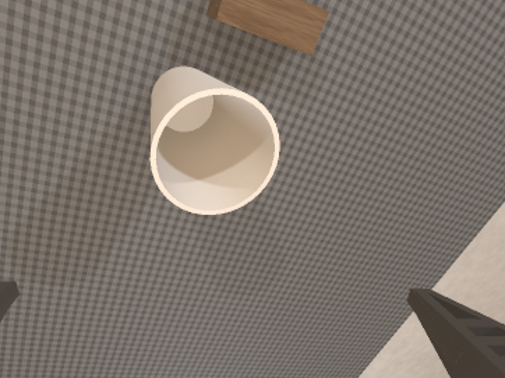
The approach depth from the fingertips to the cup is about twenty-one centimetres.
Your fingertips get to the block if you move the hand three centimetres right, seven centimetres up and twenty-one centimetres forward.
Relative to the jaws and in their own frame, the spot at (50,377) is twenty centimetres left, twenty-nine centimetres down and twenty-three centimetres forward.
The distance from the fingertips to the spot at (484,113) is forty-one centimetres.
